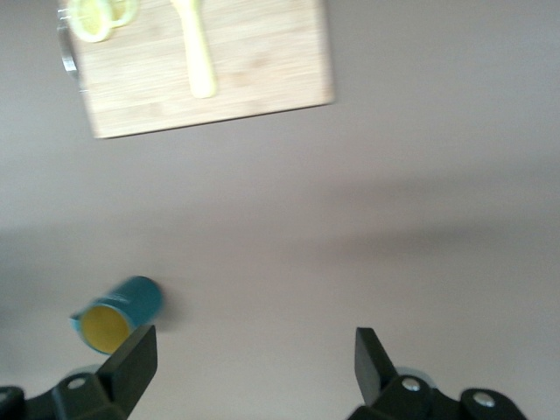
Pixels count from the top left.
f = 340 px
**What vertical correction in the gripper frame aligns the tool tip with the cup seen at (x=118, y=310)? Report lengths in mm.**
down by 108

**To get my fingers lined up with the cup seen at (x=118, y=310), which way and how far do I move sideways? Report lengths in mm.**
left by 209

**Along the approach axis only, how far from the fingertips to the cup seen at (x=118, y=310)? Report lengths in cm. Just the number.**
28.5

